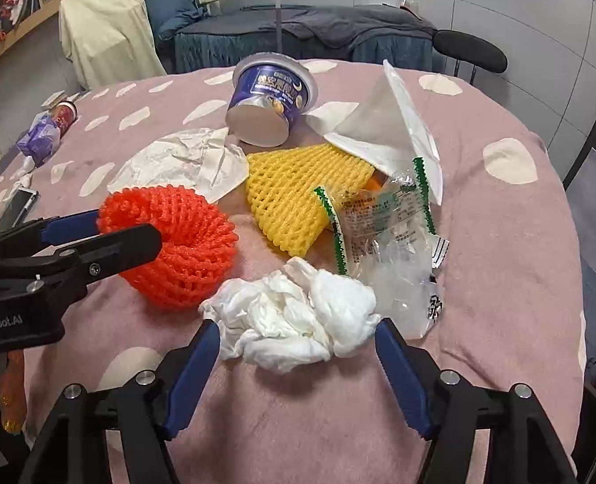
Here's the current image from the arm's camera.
**Question:** How far away from the viewer does the spot at 437,379 sit, in millimeters?
**Answer:** 68

**Question:** Distance from the spot at 442,136 to the spot at 437,379, in millimeters?
**Answer:** 251

**Question:** Work out how far the spot at 155,218 is from the camera's viewpoint. I need it in millimeters.
**Answer:** 137

**Question:** Looking at this photo, what's the depth of the spot at 253,156, in millimeters?
**Answer:** 215

**Question:** The spot at 458,73 vs the spot at 442,136: is the first one nearer the camera? Yes or no?
**Answer:** No.

**Question:** Compute the norm of the vector from the spot at 384,403 to the spot at 87,179. I need it in millimeters.
**Answer:** 445

